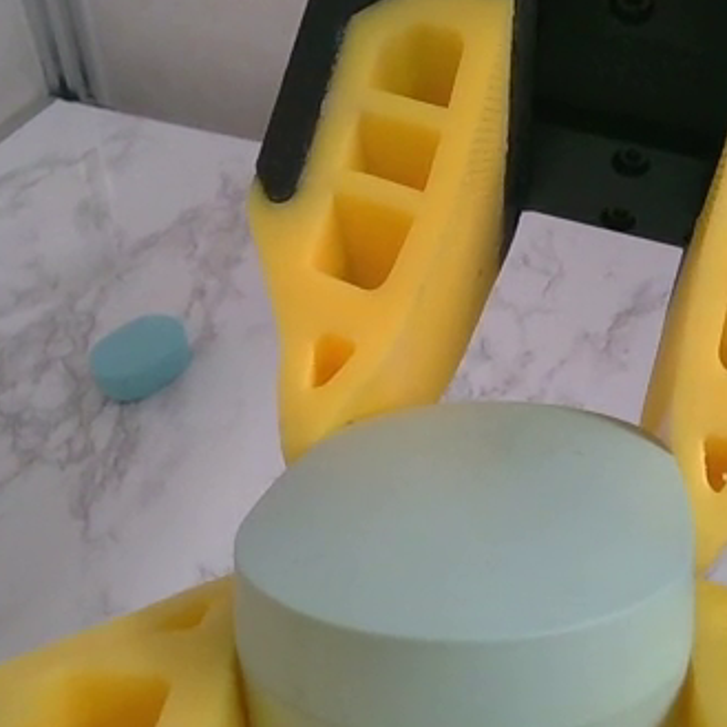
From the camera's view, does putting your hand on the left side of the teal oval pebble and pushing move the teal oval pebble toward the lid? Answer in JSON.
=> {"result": "yes"}
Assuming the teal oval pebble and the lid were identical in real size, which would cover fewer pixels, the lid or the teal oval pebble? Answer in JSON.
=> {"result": "the teal oval pebble"}
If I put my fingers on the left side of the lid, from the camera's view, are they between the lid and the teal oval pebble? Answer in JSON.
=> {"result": "yes"}
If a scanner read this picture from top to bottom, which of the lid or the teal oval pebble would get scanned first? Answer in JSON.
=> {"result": "the teal oval pebble"}
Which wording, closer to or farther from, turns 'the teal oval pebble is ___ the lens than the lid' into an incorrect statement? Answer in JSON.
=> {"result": "closer to"}
